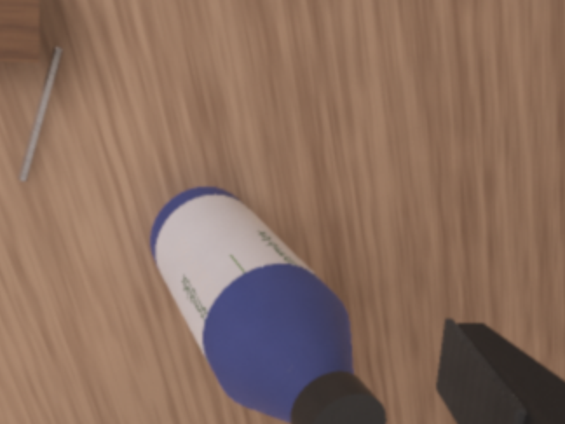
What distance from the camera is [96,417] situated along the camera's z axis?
38.0 centimetres

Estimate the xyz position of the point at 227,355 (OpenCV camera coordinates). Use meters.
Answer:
(-0.022, 0.055, 0.248)

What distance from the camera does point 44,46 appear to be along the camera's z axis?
0.294 metres

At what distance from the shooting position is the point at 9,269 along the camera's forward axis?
32.6 cm

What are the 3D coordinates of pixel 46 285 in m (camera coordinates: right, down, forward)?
(-0.128, 0.040, 0.337)

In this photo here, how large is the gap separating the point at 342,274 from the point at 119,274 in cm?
14.3

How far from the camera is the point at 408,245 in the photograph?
16.87 inches

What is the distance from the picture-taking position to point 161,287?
1.202ft

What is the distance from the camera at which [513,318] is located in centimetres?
49.2

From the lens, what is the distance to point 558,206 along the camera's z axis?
47.0 centimetres

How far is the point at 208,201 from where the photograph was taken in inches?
13.11

